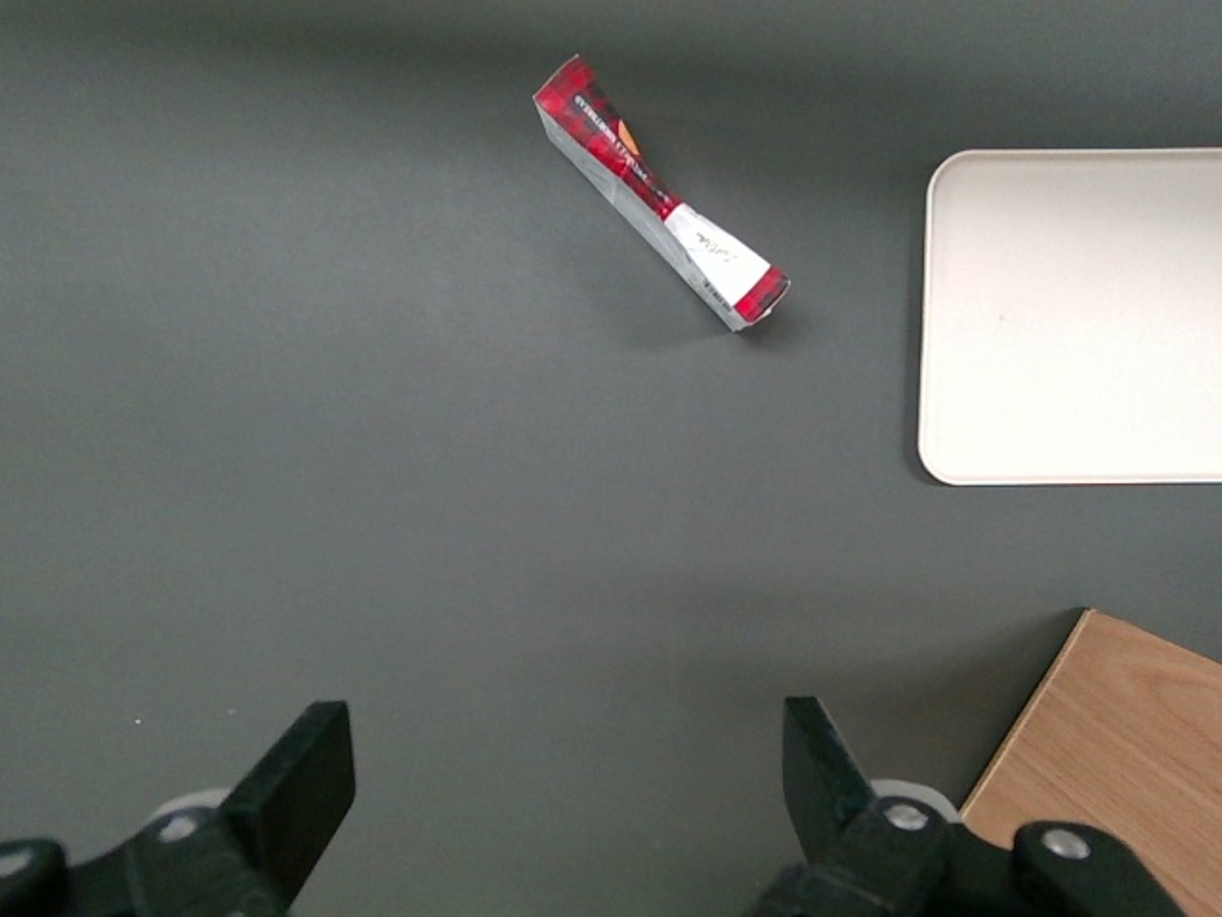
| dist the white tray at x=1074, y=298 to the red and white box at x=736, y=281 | 12 inches |
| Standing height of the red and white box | 4 inches |
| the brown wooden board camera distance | 21 inches |
